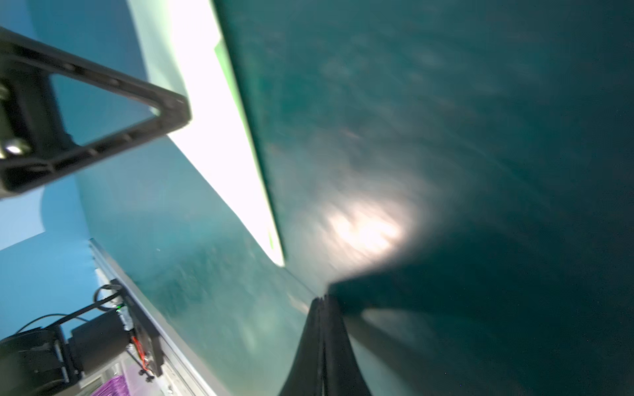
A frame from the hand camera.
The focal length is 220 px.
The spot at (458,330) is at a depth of 68 mm.
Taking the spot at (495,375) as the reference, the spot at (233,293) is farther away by 84 mm.
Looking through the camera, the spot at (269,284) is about 122 mm away.
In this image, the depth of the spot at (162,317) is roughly 263 mm.
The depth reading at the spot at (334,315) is 80 mm.
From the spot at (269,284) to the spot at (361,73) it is 107 mm.
